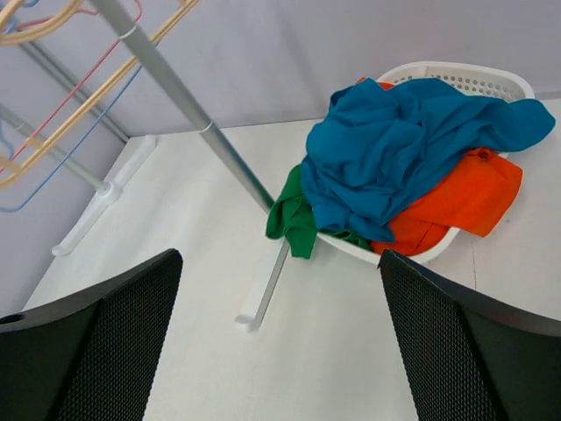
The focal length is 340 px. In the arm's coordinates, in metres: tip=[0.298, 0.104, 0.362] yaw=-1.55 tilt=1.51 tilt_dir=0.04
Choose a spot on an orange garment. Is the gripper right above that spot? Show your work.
Orange garment: pixel (470, 201)
Going straight down, the gripper lands at: (394, 381)
Error right in the picture ≈ 0.133 m
Error up in the picture ≈ 0.170 m
Picture right, in the arm's axes = (cos(yaw), sin(yaw)) = (cos(-1.55), sin(-1.55)) = (0.021, -1.000)
Picture up, in the arm's axes = (-sin(yaw), cos(yaw)) = (1.000, 0.021)
Move = error right · picture right + error up · picture up = 0.133 · (0.021, -1.000) + 0.170 · (1.000, 0.021) = (0.173, -0.129) m
New position = tip + move = (0.298, 0.104) + (0.173, -0.129) = (0.471, -0.025) m
Length of the move = √(0.173² + (-0.129)²) = 0.216 m
Lined up (within 0.02 m)? 0.216 ≥ 0.02, so no
